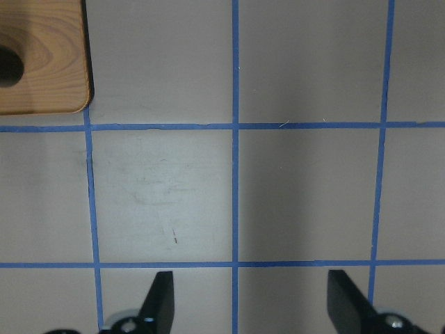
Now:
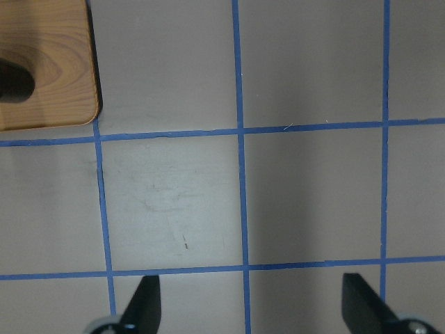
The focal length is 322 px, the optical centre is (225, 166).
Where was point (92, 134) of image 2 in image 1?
[82, 123]
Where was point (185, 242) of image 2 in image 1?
[174, 236]
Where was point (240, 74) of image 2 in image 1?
[238, 67]
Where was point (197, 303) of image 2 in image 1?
[184, 298]
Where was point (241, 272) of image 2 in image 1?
[230, 268]
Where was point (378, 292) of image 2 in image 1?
[364, 291]
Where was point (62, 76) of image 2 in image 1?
[52, 61]
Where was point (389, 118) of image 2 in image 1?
[387, 120]
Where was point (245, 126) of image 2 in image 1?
[240, 121]
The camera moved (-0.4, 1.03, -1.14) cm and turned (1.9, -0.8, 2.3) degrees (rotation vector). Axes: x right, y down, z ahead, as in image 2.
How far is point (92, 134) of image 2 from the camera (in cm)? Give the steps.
Same point in image 1: (82, 123)
Lens distortion: small
Corrected for the turn = (82, 123) rotated by (-1.9, 0.8, -2.3) degrees = (86, 140)
Shift in x = 86 − 92 = -6 px, too small to triangulate
Estimated depth ≈ 54.1 cm
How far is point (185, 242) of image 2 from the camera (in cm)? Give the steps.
Same point in image 1: (174, 236)
Lens distortion: small
Corrected for the turn = (174, 236) rotated by (-1.9, 0.8, -2.3) degrees = (181, 249)
Shift in y = 249 − 242 = 7 px, too small to triangulate
Estimated depth ≈ 56.3 cm
